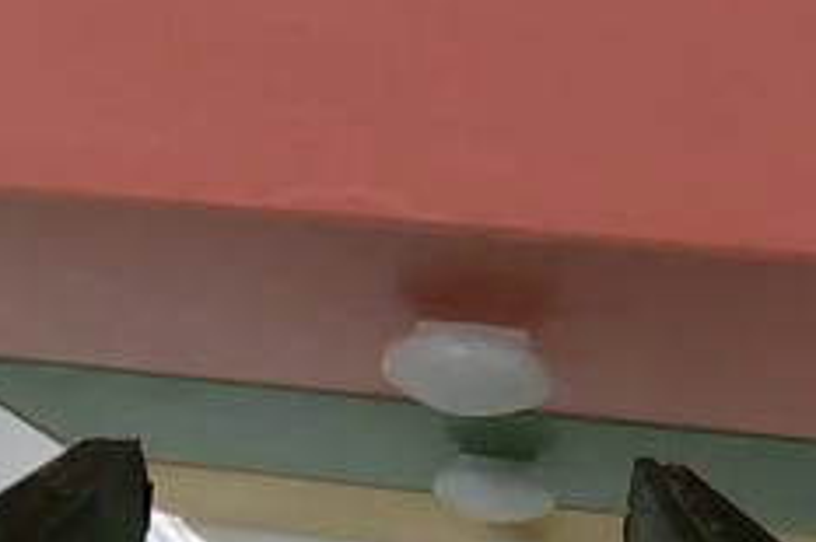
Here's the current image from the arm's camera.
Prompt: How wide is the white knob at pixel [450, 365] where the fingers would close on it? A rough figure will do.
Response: 21 millimeters

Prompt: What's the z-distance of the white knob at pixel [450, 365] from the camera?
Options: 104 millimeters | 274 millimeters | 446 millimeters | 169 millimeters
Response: 169 millimeters

